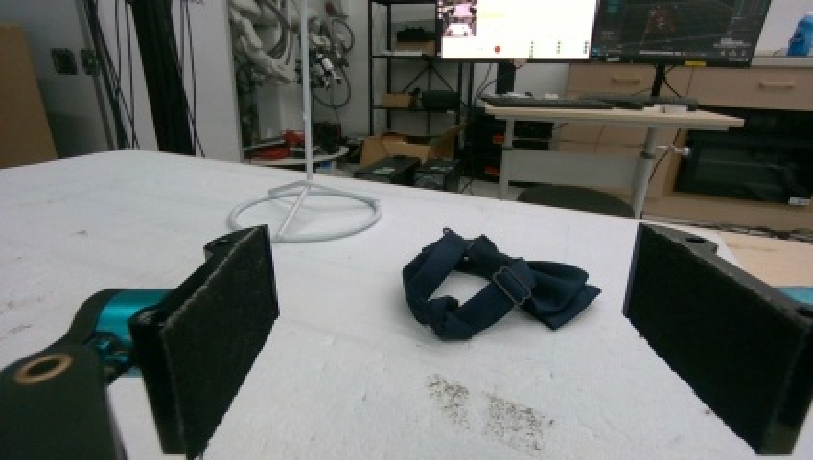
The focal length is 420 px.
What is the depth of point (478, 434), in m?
0.163
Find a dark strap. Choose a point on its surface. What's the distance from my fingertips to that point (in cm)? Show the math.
Where the fingertips would meet: pixel (439, 253), depth ≈ 11.2 cm
Dark strap: pixel (545, 286), depth ≈ 24.8 cm
Ahead = object depth - fingertip depth = 24.8 - 11.2 = 13.6 cm
Right of the fingertips ≈ 7.4 cm
Down from the fingertips ≈ 2.7 cm
Straight-line distance = √(ahead² + right² + down²) = √(13.6² + 7.4² + 2.7²) = 15.7 cm
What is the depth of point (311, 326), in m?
0.228
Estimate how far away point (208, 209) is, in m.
0.399
